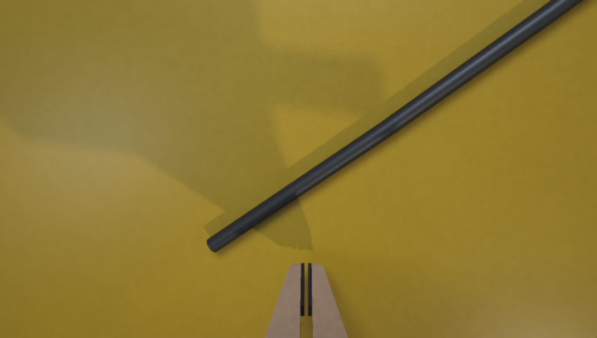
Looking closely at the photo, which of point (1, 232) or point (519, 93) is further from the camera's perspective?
point (1, 232)

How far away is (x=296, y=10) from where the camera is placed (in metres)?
0.12

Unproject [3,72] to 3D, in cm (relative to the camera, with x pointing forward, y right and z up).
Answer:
(14.2, -9.0, 3.0)

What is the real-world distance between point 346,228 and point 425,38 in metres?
0.06

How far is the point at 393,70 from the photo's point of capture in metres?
0.12

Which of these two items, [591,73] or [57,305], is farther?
[57,305]

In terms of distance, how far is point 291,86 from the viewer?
129mm

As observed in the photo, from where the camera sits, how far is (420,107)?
121mm

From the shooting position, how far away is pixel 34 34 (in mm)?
138

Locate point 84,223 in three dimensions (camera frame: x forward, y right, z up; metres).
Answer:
(0.149, -0.069, -0.018)

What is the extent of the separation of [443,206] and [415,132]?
2.3cm

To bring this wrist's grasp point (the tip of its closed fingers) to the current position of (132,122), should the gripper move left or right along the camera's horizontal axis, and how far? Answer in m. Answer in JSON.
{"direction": "left", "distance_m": 0.052}

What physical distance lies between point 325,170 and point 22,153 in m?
0.10

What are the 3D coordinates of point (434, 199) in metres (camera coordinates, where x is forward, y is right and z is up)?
(0.130, 0.038, -0.009)

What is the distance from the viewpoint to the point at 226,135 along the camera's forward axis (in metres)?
0.14

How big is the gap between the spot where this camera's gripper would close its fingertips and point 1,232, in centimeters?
10.4

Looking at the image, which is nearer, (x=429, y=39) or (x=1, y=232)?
(x=429, y=39)

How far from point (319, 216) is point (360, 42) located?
0.166ft

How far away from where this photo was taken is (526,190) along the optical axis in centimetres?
12.6

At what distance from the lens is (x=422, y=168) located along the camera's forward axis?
0.13 metres

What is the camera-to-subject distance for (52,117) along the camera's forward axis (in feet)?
0.47

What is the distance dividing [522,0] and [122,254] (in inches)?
5.40

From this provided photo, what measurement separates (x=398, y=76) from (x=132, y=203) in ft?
0.29

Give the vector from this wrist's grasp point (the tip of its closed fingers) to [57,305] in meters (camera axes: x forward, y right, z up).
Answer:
(0.024, -0.084, -0.018)
